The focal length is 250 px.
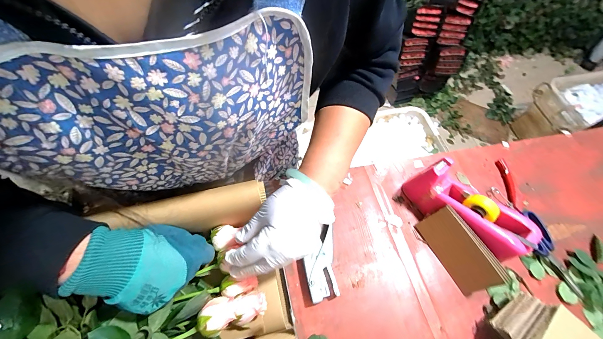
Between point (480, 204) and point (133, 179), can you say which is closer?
point (133, 179)

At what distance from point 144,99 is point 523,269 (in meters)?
0.640

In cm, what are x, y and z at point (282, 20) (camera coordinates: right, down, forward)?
(-1.5, -11.4, 19.3)

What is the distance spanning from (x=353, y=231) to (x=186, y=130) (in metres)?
0.370

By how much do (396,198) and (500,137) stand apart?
1458mm

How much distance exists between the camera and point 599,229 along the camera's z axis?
20.13 inches

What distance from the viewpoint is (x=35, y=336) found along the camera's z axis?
0.996 ft

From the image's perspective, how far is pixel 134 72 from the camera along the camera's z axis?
0.167 metres

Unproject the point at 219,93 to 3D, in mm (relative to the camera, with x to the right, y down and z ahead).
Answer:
(-63, -59, 197)

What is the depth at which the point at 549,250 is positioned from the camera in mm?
469

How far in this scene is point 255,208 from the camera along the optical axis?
1.154 ft

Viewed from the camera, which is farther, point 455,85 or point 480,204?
point 455,85

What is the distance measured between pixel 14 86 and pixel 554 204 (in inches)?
31.81

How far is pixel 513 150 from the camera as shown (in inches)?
23.50

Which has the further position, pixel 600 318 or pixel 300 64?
pixel 600 318

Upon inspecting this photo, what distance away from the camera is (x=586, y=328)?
1.123ft

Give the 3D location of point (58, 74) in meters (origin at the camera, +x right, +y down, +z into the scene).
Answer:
(-0.154, -0.060, 0.161)

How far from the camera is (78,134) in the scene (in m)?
0.192

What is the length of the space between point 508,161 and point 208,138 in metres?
0.654

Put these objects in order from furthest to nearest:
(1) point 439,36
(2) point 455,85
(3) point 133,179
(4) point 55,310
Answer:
(2) point 455,85, (1) point 439,36, (4) point 55,310, (3) point 133,179

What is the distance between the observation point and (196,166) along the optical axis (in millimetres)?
277

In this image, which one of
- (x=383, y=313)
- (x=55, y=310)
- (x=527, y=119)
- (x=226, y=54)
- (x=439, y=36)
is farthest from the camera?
(x=527, y=119)

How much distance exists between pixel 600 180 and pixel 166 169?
34.36 inches
